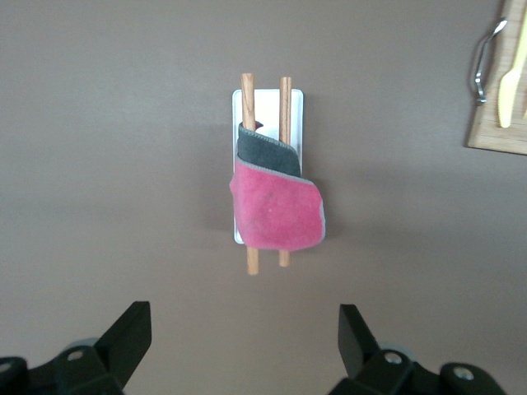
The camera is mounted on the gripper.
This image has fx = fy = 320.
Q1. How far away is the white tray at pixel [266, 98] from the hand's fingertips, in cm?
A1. 38.4 cm

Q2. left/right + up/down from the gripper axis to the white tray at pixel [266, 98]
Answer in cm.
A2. right by 1.0 cm; up by 18.9 cm

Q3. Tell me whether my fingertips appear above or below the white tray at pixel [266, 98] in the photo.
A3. below

